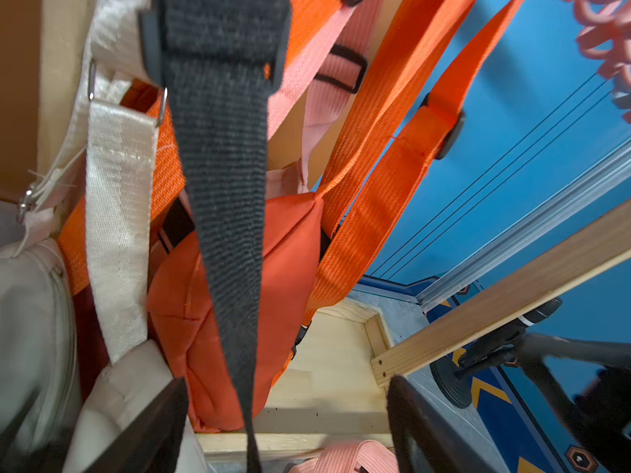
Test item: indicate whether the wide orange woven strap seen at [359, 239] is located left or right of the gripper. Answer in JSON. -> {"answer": "right"}
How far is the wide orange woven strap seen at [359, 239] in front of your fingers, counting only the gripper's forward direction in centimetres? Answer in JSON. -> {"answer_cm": 14.5}
